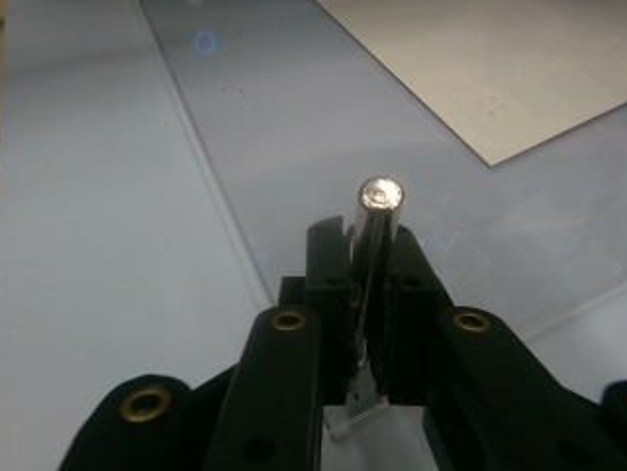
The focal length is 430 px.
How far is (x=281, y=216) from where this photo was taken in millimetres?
140

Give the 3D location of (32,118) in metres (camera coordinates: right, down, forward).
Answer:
(-0.113, -0.047, 0.170)

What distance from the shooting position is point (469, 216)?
13.8 cm

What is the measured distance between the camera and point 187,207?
0.143 metres

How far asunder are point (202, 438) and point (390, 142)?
0.123 meters

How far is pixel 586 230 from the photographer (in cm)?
13.4

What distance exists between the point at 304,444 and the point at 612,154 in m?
0.158

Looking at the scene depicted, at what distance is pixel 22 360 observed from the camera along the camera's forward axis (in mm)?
115

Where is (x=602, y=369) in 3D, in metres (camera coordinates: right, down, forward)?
(0.075, 0.035, 0.110)

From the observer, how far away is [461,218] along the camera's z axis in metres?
0.137

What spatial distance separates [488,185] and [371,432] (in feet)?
0.308

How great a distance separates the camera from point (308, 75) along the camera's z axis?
0.589 feet

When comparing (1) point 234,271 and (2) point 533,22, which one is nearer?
(1) point 234,271

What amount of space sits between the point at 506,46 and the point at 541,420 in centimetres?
18.3

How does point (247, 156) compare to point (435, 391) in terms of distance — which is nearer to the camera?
point (435, 391)

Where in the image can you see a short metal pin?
(379, 236)

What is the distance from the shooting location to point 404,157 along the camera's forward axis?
15.2 centimetres

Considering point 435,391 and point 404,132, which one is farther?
point 404,132
